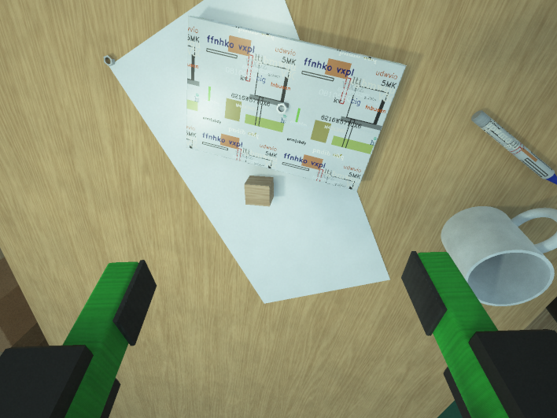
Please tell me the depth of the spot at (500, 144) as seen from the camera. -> 29.0 centimetres
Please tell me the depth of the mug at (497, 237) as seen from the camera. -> 28.5 centimetres
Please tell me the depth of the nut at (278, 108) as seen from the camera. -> 28.6 centimetres
